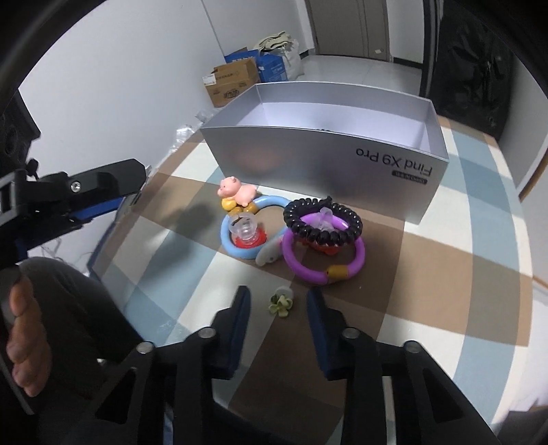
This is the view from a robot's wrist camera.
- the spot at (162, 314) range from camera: 13.9 centimetres
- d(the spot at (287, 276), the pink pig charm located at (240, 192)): 7.7 centimetres
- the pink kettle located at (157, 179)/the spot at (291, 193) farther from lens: no pink kettle in this image
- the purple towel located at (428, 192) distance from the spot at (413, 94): not in view
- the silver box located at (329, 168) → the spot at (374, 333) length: 10.8 centimetres
